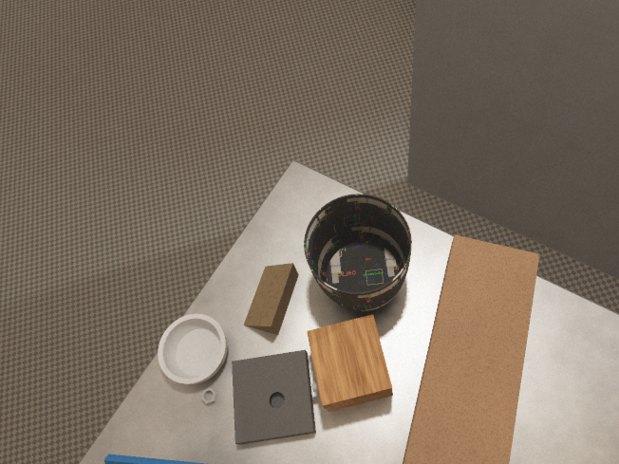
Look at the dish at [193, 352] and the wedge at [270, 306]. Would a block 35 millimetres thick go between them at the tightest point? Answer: no
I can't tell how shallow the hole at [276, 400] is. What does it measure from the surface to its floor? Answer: 9 millimetres
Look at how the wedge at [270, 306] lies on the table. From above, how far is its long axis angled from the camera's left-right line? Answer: 72°
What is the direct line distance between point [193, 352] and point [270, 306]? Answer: 91 millimetres
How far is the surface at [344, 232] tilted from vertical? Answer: 9°
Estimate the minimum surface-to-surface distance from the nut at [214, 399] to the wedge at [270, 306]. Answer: 65 millimetres
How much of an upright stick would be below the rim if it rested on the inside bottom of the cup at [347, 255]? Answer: 88 millimetres
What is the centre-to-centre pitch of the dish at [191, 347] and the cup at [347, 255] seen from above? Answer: 179 millimetres
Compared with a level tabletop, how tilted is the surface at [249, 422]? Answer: 0°
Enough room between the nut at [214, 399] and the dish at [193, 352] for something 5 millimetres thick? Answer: yes
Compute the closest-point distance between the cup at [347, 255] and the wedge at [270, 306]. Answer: 22 millimetres
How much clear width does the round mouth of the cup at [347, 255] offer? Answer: 91 millimetres
